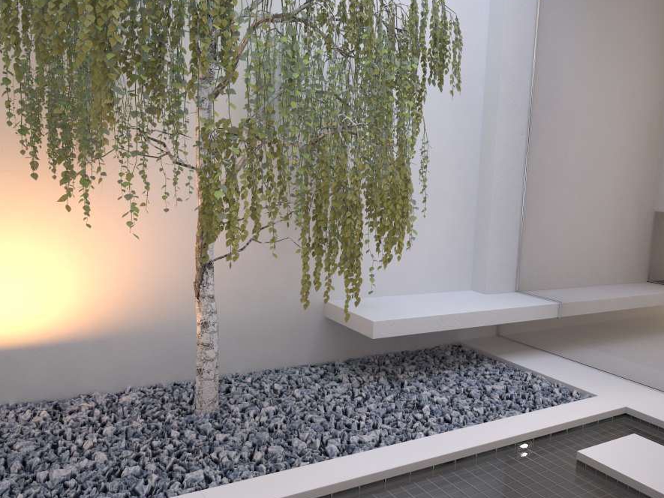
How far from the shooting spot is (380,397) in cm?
355

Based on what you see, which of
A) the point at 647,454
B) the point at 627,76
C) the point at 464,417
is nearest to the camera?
the point at 647,454

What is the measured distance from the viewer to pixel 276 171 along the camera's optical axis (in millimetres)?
4047

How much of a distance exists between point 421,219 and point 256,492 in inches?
96.5

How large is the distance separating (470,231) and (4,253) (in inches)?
107

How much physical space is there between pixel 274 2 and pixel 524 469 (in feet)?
9.69

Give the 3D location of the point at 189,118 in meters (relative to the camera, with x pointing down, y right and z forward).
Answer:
(-0.70, -0.75, 3.84)

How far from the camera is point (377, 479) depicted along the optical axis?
8.47 feet

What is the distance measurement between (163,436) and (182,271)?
1.02m

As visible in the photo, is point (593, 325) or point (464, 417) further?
point (593, 325)

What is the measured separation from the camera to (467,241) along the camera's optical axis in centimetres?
466

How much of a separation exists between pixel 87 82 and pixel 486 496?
2.05m

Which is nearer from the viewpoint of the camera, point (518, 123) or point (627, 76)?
point (627, 76)

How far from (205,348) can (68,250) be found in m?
0.88

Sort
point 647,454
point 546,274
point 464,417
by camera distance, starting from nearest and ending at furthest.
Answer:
point 647,454, point 464,417, point 546,274

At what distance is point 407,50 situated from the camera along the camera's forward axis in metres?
3.11

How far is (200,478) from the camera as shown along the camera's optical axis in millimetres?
2670

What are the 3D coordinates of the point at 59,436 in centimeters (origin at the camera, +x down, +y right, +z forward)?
(84, -115, 320)

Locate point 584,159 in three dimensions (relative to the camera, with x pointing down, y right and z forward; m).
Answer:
(-0.62, 1.64, 4.00)

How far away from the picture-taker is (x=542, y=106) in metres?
4.40

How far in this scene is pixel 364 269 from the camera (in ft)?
14.3

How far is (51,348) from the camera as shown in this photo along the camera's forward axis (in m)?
3.71
